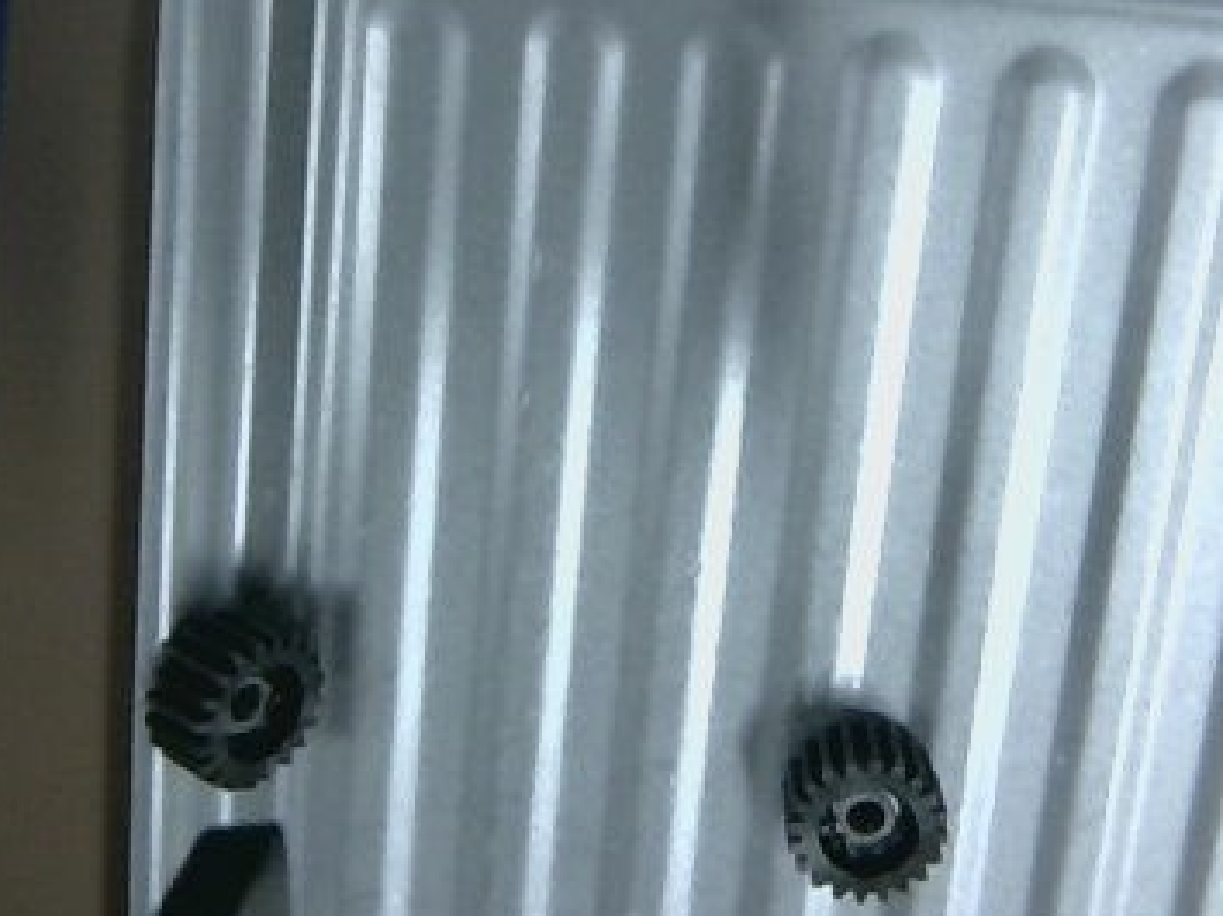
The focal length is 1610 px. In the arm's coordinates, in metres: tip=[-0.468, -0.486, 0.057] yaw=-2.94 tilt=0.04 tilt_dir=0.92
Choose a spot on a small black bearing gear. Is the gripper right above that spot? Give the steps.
Small black bearing gear: at (861, 793)
Going straight down, the gripper lands at: (750, 626)
Gap right in the image ≈ 0.014 m
Gap up in the image ≈ -0.021 m
Image right, in the arm's axes = (cos(yaw), sin(yaw)) = (cos(-2.94), sin(-2.94)) = (-0.980, -0.200)
Image up, in the arm's axes = (-sin(yaw), cos(yaw)) = (0.200, -0.980)
Move = gap right * image right + gap up * image up = 0.014 * (-0.980, -0.200) + (-0.021) * (0.200, -0.980) = (-0.018, 0.018) m
New position = tip + move = (-0.468, -0.486) + (-0.018, 0.018) = (-0.486, -0.468) m
Length of the move = sqrt((-0.018)^2 + 0.018^2) = 0.025 m
Lined up (within 0.02 m)? 0.025 >= 0.02, so no
